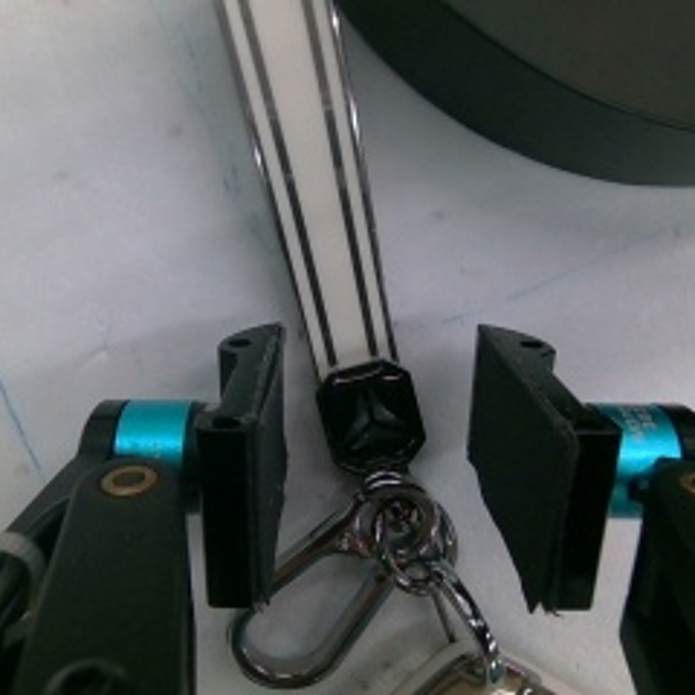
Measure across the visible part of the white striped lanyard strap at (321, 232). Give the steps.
True size ≈ 1.4 cm
Edges: (283, 240), (371, 222)
Apparent size = √((371 − 283)² + (240 − 222)²) = 90 px
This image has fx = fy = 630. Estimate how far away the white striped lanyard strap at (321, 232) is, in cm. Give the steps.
Distance from the camera = focal length × true size ÷ apparent size = 630 × 1.4 ÷ 90 = 9.8 cm
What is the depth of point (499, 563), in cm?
11.5
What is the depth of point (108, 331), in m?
0.112
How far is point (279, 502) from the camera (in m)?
0.086
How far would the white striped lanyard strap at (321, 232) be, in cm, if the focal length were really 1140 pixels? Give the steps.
Distance from the camera = focal length × true size ÷ apparent size = 1140 × 1.4 ÷ 90 = 17.7 cm
